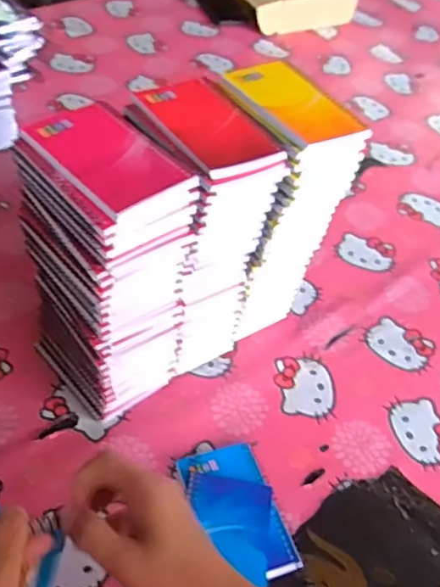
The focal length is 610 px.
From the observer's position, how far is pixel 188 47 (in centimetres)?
130.2

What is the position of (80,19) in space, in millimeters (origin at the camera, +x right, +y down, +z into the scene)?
(-298, -580, 1303)

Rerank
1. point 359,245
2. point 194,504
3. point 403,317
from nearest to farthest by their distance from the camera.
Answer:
1. point 194,504
2. point 403,317
3. point 359,245

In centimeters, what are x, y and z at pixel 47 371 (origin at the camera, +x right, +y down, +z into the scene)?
(-19.8, 8.9, 67.9)

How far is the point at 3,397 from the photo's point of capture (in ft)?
2.13

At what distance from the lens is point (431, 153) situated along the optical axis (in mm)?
1162

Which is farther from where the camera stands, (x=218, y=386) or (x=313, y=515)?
(x=218, y=386)

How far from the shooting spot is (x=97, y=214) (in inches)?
17.77

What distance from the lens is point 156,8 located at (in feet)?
4.63

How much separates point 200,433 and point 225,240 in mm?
219

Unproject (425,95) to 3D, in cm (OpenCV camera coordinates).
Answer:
(41.6, -40.3, 131.3)

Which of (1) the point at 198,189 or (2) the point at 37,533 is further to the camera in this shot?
(1) the point at 198,189

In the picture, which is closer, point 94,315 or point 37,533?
point 37,533

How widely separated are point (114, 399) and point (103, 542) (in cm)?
29.5

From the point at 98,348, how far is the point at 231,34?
1.03 meters

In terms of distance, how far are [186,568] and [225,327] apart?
1.247 feet

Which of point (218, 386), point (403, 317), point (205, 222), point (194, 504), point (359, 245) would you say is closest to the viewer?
point (205, 222)

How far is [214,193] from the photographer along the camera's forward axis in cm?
50.8

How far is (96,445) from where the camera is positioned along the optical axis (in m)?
0.62

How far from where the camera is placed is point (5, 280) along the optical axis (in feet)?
2.51

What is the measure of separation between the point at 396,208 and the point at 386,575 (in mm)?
610

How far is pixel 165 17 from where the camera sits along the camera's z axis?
138.4 centimetres

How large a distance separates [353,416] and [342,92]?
75.8 centimetres
